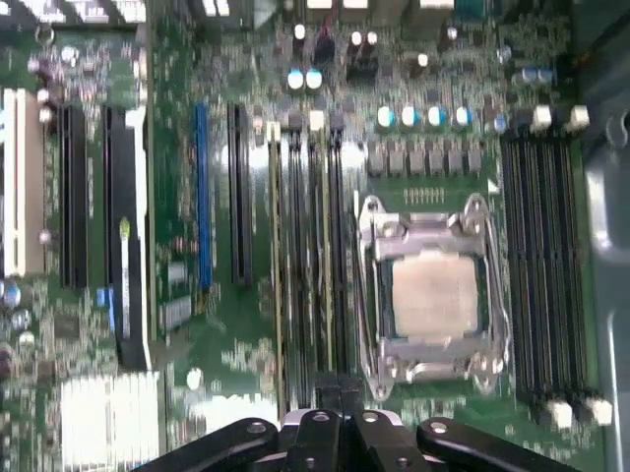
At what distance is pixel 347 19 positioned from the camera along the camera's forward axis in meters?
0.201

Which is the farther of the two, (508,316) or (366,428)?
(508,316)

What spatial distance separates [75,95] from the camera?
0.638 ft

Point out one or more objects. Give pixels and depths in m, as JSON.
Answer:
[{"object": "CPU socket", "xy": [432, 296], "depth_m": 0.194}]

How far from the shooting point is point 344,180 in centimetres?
20.2

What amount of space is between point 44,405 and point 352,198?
0.597ft

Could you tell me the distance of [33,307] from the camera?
188mm

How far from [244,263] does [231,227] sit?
0.019 m

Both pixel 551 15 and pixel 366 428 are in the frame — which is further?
pixel 551 15

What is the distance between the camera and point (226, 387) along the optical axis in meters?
0.193

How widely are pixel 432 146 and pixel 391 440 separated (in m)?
0.152

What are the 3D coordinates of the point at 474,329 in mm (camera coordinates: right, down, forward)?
(81, 45, 196)

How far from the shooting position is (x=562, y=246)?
0.681 feet

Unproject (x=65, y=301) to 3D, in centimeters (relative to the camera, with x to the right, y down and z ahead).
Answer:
(-12.3, 3.0, 18.9)

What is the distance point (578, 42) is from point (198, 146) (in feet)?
0.689

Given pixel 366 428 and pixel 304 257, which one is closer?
pixel 366 428

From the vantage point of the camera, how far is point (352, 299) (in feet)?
0.646

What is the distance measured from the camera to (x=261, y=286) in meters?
0.196
